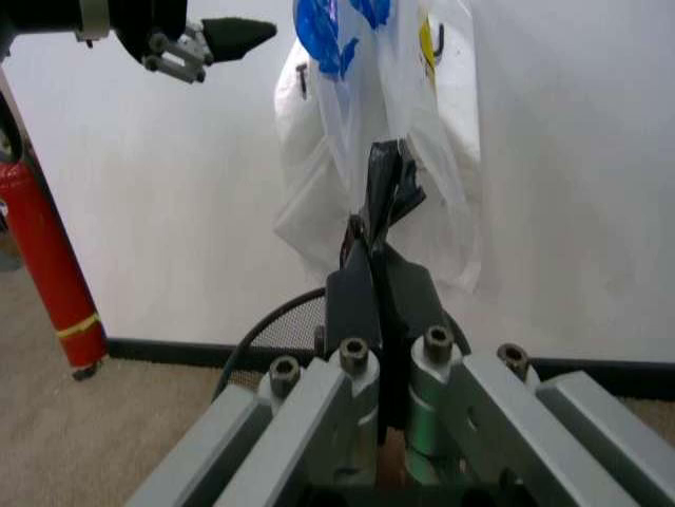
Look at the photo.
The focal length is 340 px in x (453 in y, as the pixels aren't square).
Q: How far away does the spot at (592, 351) sit from the point where this was shot in cm?
A: 54.5 centimetres
Q: Which one is more in the foreground, the spot at (557, 295) or the spot at (129, 443)?
A: the spot at (557, 295)
Q: What's the camera depth reading for the spot at (65, 115) in cm?
A: 70.6 centimetres
Q: Find the depth of the spot at (611, 177). Use cm.
A: 46.0 centimetres
Q: what depth is the spot at (487, 220) at
Use cm.
A: 52.4 centimetres
